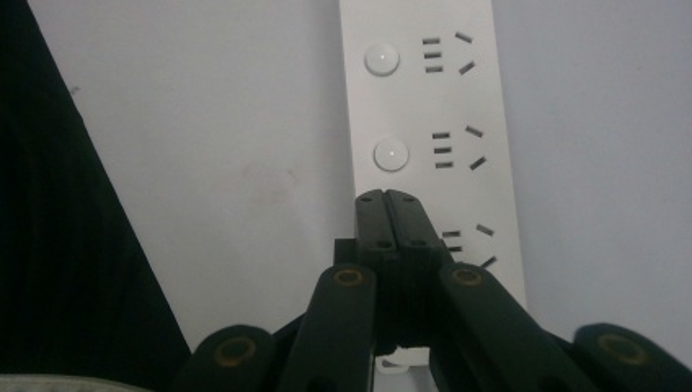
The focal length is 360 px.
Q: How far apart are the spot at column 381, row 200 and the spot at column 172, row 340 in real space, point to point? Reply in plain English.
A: 13.4 centimeters
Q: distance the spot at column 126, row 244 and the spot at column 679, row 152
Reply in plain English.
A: I'd say 29.1 centimeters.
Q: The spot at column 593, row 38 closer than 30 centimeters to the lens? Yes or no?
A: Yes.
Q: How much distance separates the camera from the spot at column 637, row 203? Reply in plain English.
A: Roughly 18.2 centimeters.
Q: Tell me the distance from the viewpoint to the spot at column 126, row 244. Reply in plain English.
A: Around 18.3 centimeters.
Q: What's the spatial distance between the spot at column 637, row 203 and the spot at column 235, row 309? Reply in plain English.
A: Straight line: 21.3 centimeters.
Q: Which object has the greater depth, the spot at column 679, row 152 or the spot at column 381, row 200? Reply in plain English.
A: Looks like the spot at column 679, row 152.
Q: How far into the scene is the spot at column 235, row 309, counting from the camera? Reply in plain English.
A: 17.8 centimeters from the camera.
